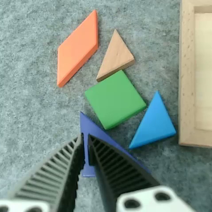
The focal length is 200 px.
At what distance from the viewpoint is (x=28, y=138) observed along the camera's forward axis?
0.525 ft

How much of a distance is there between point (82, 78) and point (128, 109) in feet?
0.160

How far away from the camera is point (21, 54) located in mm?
181

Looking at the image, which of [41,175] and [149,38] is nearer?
[41,175]

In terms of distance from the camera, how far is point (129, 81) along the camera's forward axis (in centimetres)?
15.0

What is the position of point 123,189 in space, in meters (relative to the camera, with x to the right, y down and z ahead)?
(0.007, 0.033, 0.081)

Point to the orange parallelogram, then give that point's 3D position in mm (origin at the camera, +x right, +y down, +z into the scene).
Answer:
[77,47], at (-24, -49, 170)

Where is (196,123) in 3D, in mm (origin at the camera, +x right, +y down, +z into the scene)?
(63, 12, 142)

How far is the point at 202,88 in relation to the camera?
0.469ft

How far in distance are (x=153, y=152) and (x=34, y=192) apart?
0.090 m

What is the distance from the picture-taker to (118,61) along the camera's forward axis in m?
0.160

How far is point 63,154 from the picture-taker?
108mm

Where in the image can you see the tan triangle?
[116,57]

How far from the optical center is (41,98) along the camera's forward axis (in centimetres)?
16.8

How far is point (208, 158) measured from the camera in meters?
0.142

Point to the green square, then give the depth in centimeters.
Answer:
(116, 100), 14.9 centimeters

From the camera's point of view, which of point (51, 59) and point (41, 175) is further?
point (51, 59)

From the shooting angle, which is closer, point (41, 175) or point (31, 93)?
point (41, 175)

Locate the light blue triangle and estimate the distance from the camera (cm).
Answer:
(154,124), 13.8 cm

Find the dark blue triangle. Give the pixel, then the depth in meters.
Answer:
[87, 126], 0.142 meters

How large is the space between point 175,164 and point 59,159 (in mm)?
84

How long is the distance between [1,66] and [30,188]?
5.39 inches
